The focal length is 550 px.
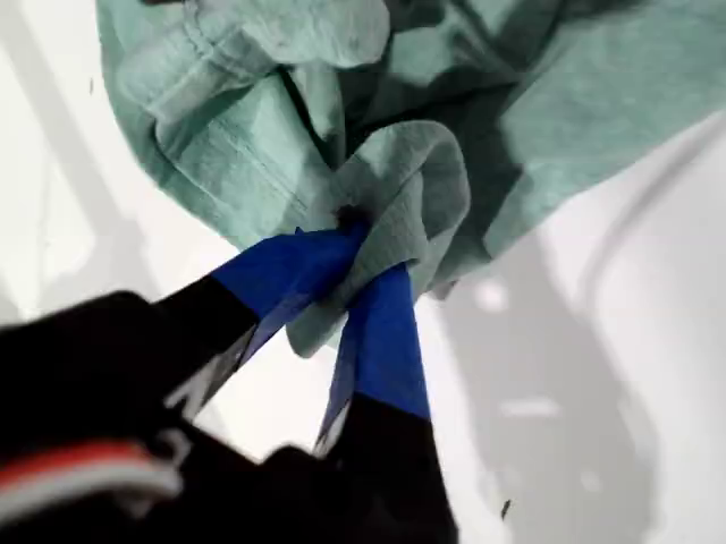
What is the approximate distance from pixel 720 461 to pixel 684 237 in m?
0.090

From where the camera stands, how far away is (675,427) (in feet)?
0.723

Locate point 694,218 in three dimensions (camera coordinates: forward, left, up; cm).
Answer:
(19.7, -11.8, 1.9)

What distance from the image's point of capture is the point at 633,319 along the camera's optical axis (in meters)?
0.216

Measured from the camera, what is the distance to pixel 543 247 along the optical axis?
0.222m

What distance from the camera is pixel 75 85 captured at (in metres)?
0.308

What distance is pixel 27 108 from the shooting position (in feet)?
1.084

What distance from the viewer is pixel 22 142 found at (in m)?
0.342

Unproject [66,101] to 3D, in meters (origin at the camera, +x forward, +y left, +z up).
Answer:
(0.315, 0.164, 0.096)

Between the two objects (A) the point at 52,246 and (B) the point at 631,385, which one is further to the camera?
(A) the point at 52,246

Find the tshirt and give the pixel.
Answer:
(567,102)

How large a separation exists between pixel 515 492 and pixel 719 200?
0.499 ft

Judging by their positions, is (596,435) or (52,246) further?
(52,246)

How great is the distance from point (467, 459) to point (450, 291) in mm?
84

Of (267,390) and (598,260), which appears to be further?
(267,390)

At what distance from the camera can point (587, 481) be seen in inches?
9.54

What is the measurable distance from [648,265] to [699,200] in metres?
0.028

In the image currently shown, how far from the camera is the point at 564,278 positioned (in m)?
0.222
